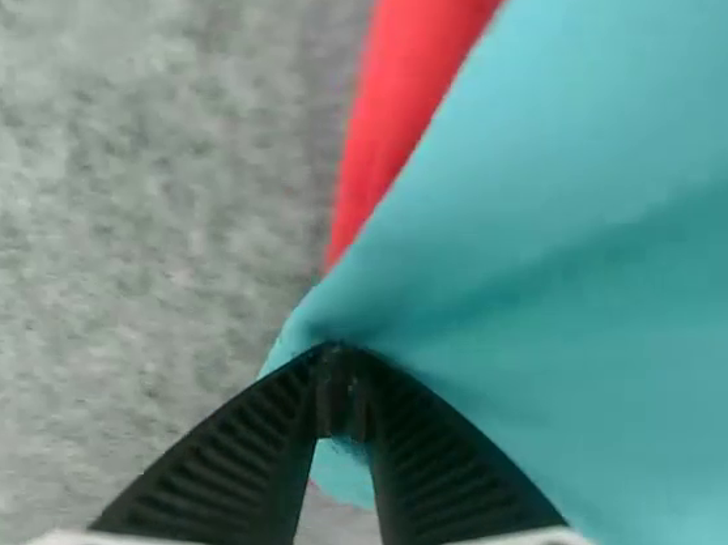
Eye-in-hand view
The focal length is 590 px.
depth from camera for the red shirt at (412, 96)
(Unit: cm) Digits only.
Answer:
10.1
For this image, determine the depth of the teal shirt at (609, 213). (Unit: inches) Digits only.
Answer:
4.4
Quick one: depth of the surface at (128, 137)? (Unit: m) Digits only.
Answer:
0.117
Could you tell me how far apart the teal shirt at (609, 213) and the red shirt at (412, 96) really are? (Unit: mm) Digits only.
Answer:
44
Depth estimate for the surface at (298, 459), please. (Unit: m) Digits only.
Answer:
0.105
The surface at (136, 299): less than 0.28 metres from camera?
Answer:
yes
